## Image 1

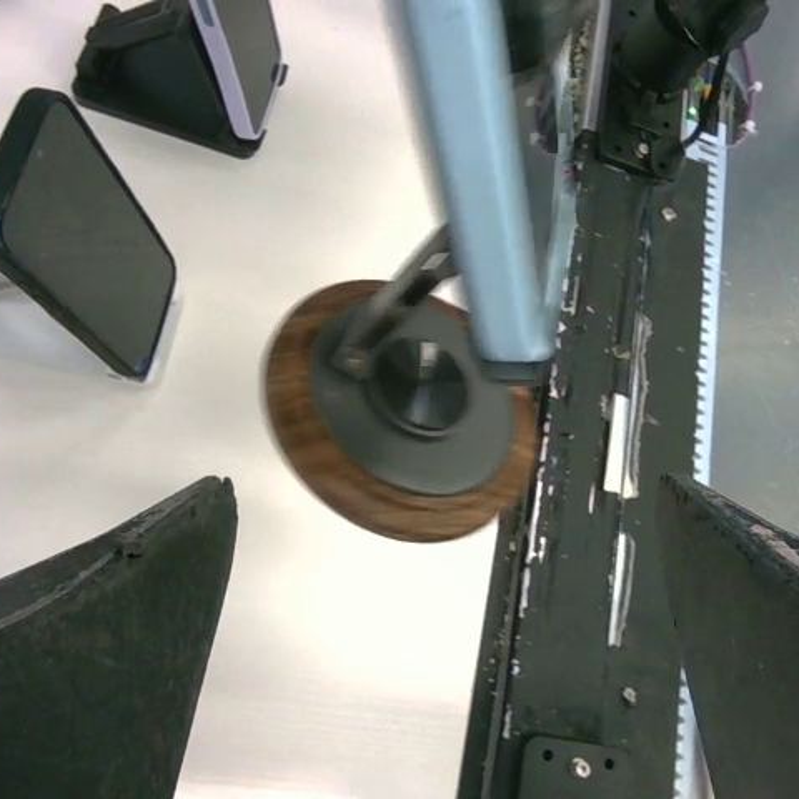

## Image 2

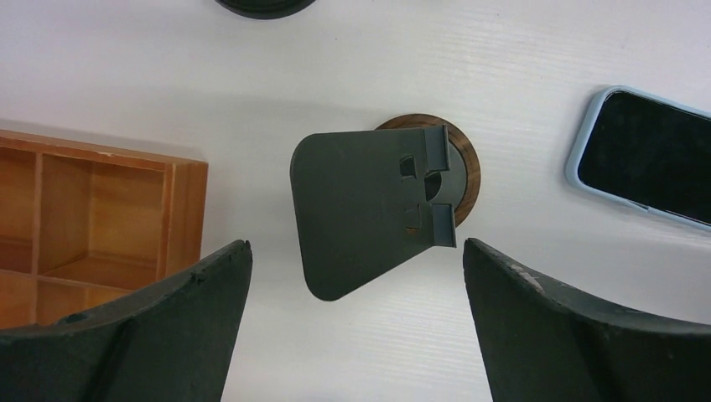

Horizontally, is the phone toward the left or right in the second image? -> right
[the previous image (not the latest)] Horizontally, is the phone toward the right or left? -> left
